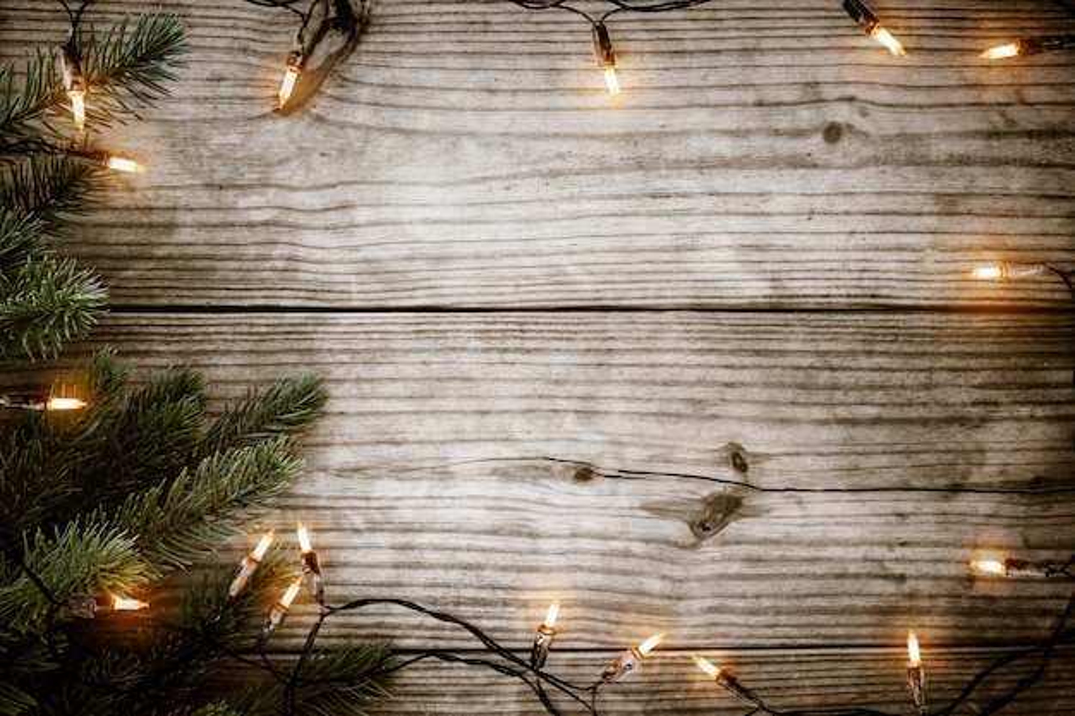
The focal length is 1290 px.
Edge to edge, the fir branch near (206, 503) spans 0.035 m.
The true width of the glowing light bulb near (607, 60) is 0.009 m.
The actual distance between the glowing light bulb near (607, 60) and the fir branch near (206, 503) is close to 0.289 m.
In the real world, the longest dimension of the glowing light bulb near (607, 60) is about 0.041 m.
